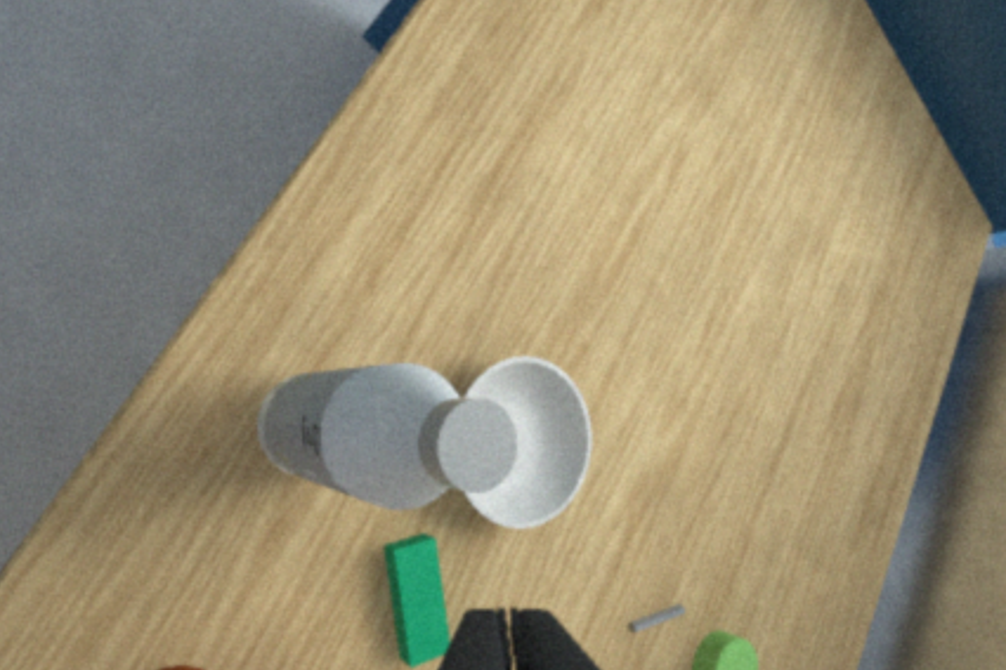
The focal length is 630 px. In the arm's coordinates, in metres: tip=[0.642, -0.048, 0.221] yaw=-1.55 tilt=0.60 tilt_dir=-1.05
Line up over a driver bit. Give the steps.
Driver bit: pixel (655, 619)
Going straight down, the gripper lands at: (248, 483)
Gap right in the picture: about 0.296 m
Gap up in the picture: about -0.120 m
Picture right, in the arm's axes = (cos(yaw), sin(yaw)) = (cos(-1.55), sin(-1.55)) = (0.021, -1.000)
Picture up, in the arm's axes = (-sin(yaw), cos(yaw)) = (1.000, 0.021)
Move = gap right * picture right + gap up * picture up = 0.296 * (0.021, -1.000) + (-0.120) * (1.000, 0.021) = (-0.114, -0.299) m
Target = tip + move = (0.642, -0.048) + (-0.114, -0.299) = (0.528, -0.347) m
Distance to move = sqrt((-0.114)^2 + (-0.299)^2) = 0.320 m
Lined up before moving (within 0.02 m)? 0.320 >= 0.02, so no
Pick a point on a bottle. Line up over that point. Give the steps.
Bottle: pixel (386, 435)
Going straight down, the gripper lands at: (248, 483)
Gap right in the picture: about 0.015 m
Gap up in the picture: about 0.032 m
Picture right, in the arm's axes = (cos(yaw), sin(yaw)) = (cos(-1.55), sin(-1.55)) = (0.021, -1.000)
Picture up, in the arm's axes = (-sin(yaw), cos(yaw)) = (1.000, 0.021)
Move = gap right * picture right + gap up * picture up = 0.015 * (0.021, -1.000) + 0.032 * (1.000, 0.021) = (0.032, -0.014) m
Target = tip + move = (0.642, -0.048) + (0.032, -0.014) = (0.674, -0.062) m
Distance to move = sqrt(0.032^2 + (-0.014)^2) = 0.035 m
Lined up before moving (within 0.02 m)? 0.035 >= 0.02, so no
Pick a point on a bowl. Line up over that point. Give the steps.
Bowl: pixel (541, 442)
Going straight down, the gripper lands at: (248, 483)
Gap right in the picture: about 0.191 m
Gap up in the picture: about 0.015 m
Picture right, in the arm's axes = (cos(yaw), sin(yaw)) = (cos(-1.55), sin(-1.55)) = (0.021, -1.000)
Picture up, in the arm's axes = (-sin(yaw), cos(yaw)) = (1.000, 0.021)
Move = gap right * picture right + gap up * picture up = 0.191 * (0.021, -1.000) + 0.015 * (1.000, 0.021) = (0.019, -0.191) m
Target = tip + move = (0.642, -0.048) + (0.019, -0.191) = (0.661, -0.239) m
Distance to move = sqrt(0.019^2 + (-0.191)^2) = 0.192 m
Lined up before moving (within 0.02 m)? 0.192 >= 0.02, so no
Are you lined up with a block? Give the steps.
Block: pixel (416, 598)
Going straight down, the gripper lands at: (248, 483)
Gap right in the picture: about 0.092 m
Gap up in the picture: about -0.071 m
Picture right, in the arm's axes = (cos(yaw), sin(yaw)) = (cos(-1.55), sin(-1.55)) = (0.021, -1.000)
Picture up, in the arm's axes = (-sin(yaw), cos(yaw)) = (1.000, 0.021)
Move = gap right * picture right + gap up * picture up = 0.092 * (0.021, -1.000) + (-0.071) * (1.000, 0.021) = (-0.069, -0.093) m
Target = tip + move = (0.642, -0.048) + (-0.069, -0.093) = (0.573, -0.141) m
Distance to move = sqrt((-0.069)^2 + (-0.093)^2) = 0.116 m
Lined up (within 0.02 m)? 0.116 >= 0.02, so no
